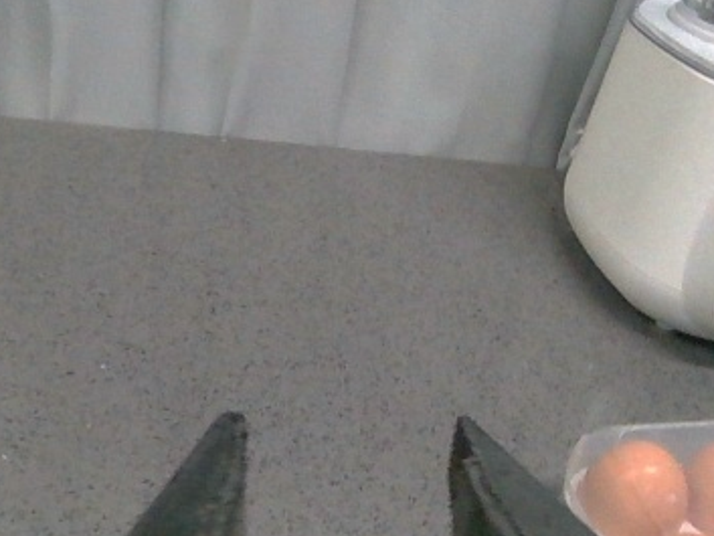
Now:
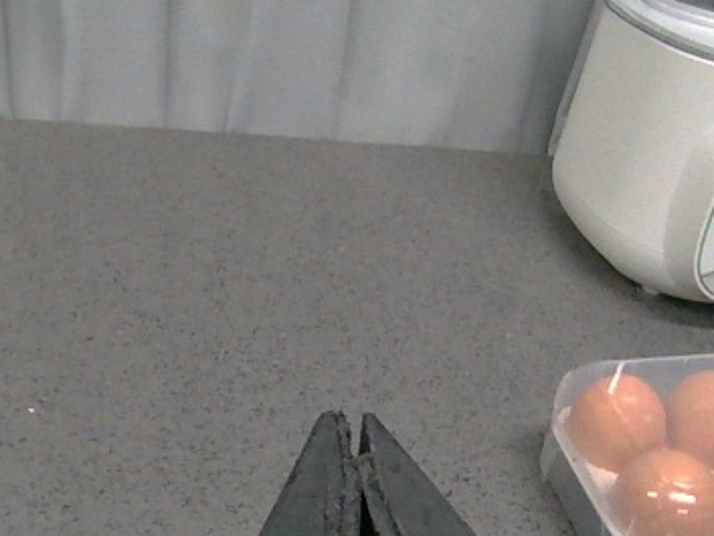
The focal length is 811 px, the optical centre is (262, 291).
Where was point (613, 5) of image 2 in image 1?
[637, 21]
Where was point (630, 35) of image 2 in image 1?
[654, 56]
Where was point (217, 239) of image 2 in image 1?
[209, 259]
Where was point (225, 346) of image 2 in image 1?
[215, 384]
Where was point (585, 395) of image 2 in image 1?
[601, 463]
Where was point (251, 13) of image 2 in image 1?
[251, 13]
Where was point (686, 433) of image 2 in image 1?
[710, 510]
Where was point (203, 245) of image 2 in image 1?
[194, 266]
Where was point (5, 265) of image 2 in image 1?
out of view
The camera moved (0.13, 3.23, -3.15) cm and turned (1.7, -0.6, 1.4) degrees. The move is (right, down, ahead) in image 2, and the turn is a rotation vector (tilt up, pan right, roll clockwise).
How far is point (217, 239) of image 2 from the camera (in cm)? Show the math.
Same point in image 1: (209, 259)
Lens distortion: small
With the camera's turn undone = (209, 259) rotated by (-1.7, 0.6, -1.4) degrees = (217, 284)
Disparity in y = 284 − 239 = 45 px
Pixels from centre = 284 − 291 = -7 px
Depth = (focal length × move down − pixels from centre × move ahead) ÷ disparity = (811 × 3.23 − (-7) × (-3.15)) ÷ 45 = (2619.53 − 22.05) ÷ 45 = 2597.48 ÷ 45 = 57.7 cm
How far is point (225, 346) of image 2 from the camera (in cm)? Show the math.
Same point in image 1: (215, 384)
Lens distortion: small
With the camera's turn undone = (215, 384) rotated by (-1.7, 0.6, -1.4) degrees = (226, 409)
Disparity in y = 409 − 346 = 63 px
Pixels from centre = 409 − 291 = 118 px
Depth = (focal length × move down − pixels from centre × move ahead) ÷ disparity = (811 × 3.23 − 118 × (-3.15)) ÷ 63 = (2619.53 − (-371.7)) ÷ 63 = 2991.23 ÷ 63 = 47.5 cm
